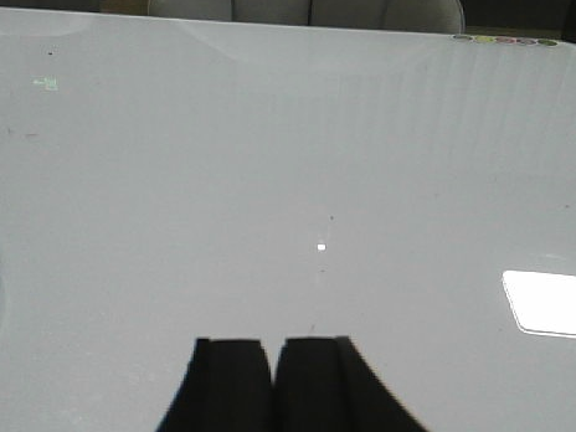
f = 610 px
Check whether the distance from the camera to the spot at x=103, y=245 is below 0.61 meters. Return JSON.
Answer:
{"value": true}
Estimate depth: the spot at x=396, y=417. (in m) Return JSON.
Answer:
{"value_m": 0.087}
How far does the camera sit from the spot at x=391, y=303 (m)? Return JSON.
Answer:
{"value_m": 0.370}
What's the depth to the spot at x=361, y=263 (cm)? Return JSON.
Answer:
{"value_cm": 40.2}
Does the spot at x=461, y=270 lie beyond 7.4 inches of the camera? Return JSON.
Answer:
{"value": true}
